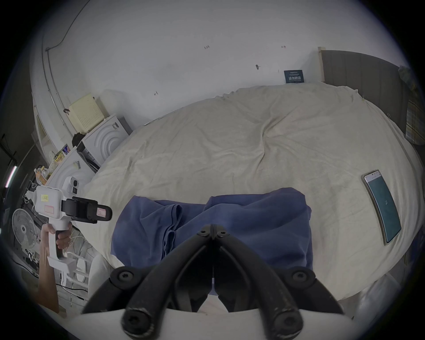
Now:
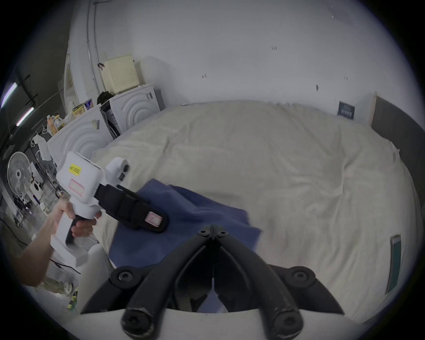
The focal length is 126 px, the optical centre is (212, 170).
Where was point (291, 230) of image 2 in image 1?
[207, 196]
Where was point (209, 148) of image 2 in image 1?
[157, 156]
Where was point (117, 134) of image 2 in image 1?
[97, 168]
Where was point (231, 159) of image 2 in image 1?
[170, 158]
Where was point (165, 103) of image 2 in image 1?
[131, 128]
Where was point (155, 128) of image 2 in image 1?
[124, 153]
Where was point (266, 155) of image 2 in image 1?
[195, 146]
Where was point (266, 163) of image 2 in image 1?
[194, 152]
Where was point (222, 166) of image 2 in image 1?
[163, 166]
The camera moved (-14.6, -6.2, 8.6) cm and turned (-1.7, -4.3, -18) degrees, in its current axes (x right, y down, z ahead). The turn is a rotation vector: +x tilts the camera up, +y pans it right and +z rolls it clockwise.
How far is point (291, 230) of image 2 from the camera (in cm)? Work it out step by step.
Same point in image 1: (207, 196)
Lens distortion: too large to triangulate
Estimated depth ≈ 17.7 cm
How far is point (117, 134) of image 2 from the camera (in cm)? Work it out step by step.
Same point in image 1: (97, 168)
Lens distortion: too large to triangulate
Estimated depth ≈ 94.4 cm
